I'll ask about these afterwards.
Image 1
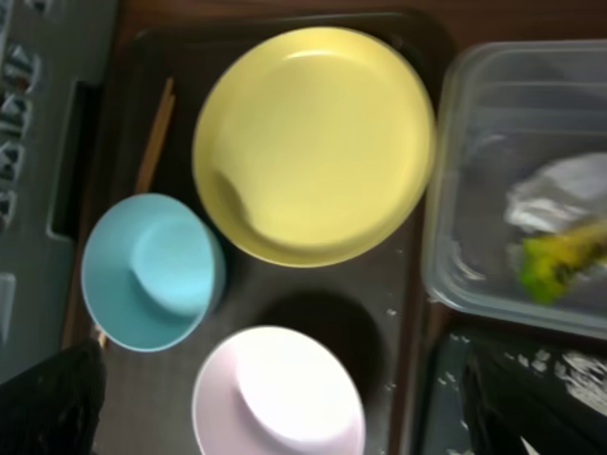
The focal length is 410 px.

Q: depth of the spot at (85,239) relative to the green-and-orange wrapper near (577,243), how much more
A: The gap is 5.3 inches.
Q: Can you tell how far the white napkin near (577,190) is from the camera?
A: It's about 10.1 inches away.
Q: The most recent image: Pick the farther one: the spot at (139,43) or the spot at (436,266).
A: The spot at (139,43) is deeper.
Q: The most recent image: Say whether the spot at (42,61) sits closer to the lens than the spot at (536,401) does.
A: No.
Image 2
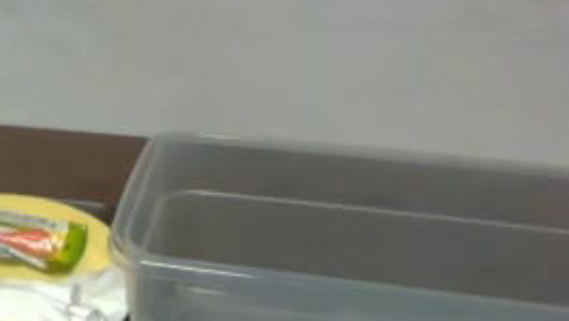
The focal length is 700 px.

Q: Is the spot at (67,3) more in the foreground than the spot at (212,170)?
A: No.
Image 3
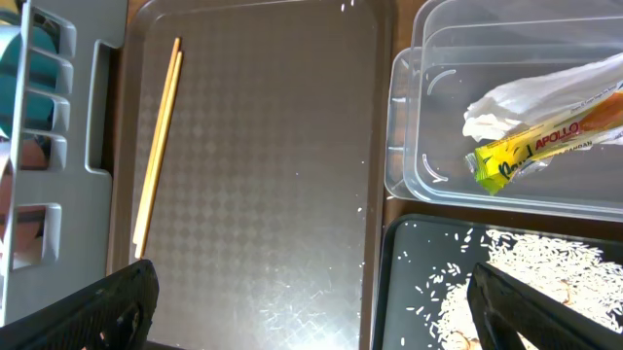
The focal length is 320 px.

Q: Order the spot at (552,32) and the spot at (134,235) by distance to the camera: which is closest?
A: The spot at (552,32), by the look of it.
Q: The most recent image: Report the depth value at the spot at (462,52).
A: The depth is 11.1 inches.
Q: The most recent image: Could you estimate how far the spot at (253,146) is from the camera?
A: 13.1 inches, roughly.
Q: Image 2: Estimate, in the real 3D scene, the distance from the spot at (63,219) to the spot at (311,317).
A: They're about 9.0 inches apart.
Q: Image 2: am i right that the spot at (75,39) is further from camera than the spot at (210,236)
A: Yes.
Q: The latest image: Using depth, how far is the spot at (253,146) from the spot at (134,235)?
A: About 7.0 inches, straight-line.
